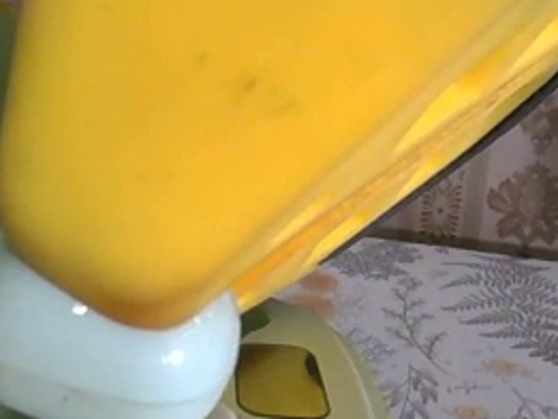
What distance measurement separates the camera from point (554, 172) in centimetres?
69.7

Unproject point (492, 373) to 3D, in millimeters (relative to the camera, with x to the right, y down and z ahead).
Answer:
(125, 97, 516)

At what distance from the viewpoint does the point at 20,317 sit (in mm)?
55

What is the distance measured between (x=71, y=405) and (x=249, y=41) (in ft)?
0.091

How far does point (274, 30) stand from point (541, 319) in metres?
0.564

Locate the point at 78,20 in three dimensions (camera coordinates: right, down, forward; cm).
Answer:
(-1.2, -1.1, 4.9)

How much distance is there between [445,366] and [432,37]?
1.613 ft

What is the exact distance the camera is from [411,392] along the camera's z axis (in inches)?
19.36

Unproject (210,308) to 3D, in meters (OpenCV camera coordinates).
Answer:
(-0.005, 0.007, 0.058)

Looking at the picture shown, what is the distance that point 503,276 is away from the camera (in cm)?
63.5

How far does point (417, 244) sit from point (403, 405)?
222 millimetres

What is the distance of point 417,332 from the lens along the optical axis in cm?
55.5

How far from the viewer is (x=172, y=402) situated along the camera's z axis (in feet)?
0.187

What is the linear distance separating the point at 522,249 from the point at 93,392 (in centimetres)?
70.4

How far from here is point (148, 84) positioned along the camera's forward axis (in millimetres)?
49

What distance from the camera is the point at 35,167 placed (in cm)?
5.2

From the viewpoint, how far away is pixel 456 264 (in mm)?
656
